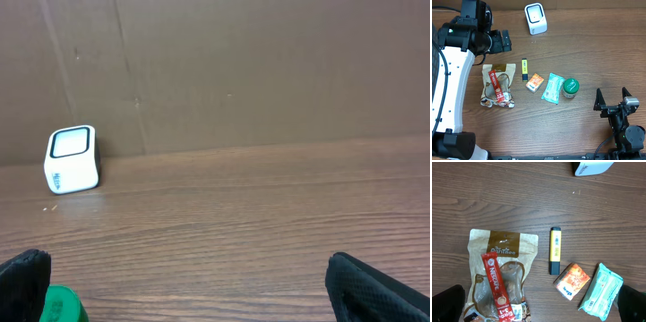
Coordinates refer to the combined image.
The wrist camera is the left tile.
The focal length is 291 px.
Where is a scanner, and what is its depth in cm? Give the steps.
Position in the image: (72, 159)
Opposite edges: (44, 162), (96, 157)
Apparent span = √((96 - 44)² + (162 - 157)²) = 52 px
Real span ≈ 9.4 cm
Depth = focal length · real span / apparent span = 291 · 9.4 / 52 = 52.6 cm
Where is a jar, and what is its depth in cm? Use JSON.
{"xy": [62, 306], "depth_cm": 20.8}
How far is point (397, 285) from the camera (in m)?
0.068
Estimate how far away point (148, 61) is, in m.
0.567
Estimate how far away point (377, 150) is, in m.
0.536
